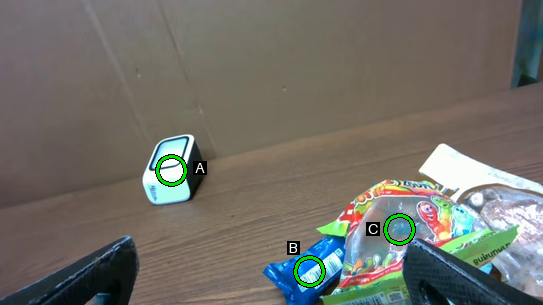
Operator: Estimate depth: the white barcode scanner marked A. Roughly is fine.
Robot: 500 mm, roughly.
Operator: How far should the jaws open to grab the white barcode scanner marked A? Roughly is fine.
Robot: About 112 mm, judging by the image.
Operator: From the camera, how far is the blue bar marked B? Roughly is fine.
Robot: I'd say 259 mm.
